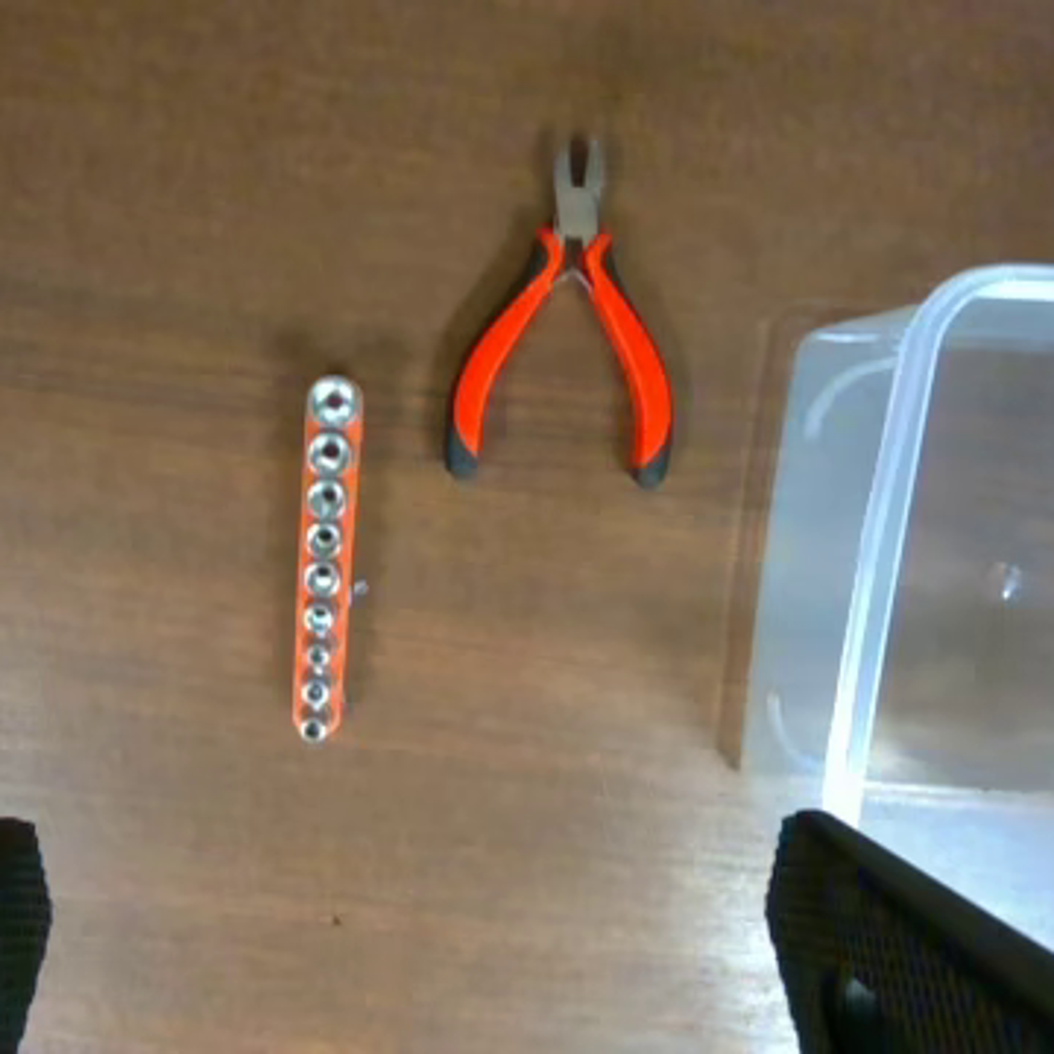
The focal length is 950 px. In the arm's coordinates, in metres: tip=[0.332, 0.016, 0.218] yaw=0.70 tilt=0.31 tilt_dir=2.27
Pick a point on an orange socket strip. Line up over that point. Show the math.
Orange socket strip: at (332, 428)
Going straight down, the gripper lands at: (411, 530)
Offset right in the picture ≈ -0.025 m
Offset up in the picture ≈ 0.034 m
Picture right, in the arm's axes = (cos(yaw), sin(yaw)) = (cos(0.70), sin(0.70)) = (0.765, 0.644)
Picture up, in the arm's axes = (-sin(yaw), cos(yaw)) = (-0.644, 0.765)
Move = offset right × picture right + offset up × picture up = -0.025 × (0.765, 0.644) + 0.034 × (-0.644, 0.765) = (-0.041, 0.010) m
Goal = tip + move = (0.332, 0.016) + (-0.041, 0.010) = (0.291, 0.026) m
Distance to move = √((-0.041)² + 0.010²) = 0.042 m
Lined up already (within 0.02 m)? 0.042 ≥ 0.02, so no
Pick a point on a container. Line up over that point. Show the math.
Container: at (1046, 698)
Going straight down, the gripper lands at: (411, 530)
Offset right in the picture ≈ 0.226 m
Offset up in the picture ≈ -0.059 m
Picture right, in the arm's axes = (cos(yaw), sin(yaw)) = (cos(0.70), sin(0.70)) = (0.765, 0.644)
Picture up, in the arm's axes = (-sin(yaw), cos(yaw)) = (-0.644, 0.765)
Move = offset right × picture right + offset up × picture up = 0.226 × (0.765, 0.644) + (-0.059) × (-0.644, 0.765) = (0.211, 0.100) m
Goal = tip + move = (0.332, 0.016) + (0.211, 0.100) = (0.543, 0.116) m
Distance to move = √(0.211² + 0.100²) = 0.233 m
Lined up already (within 0.02 m)? 0.233 ≥ 0.02, so no
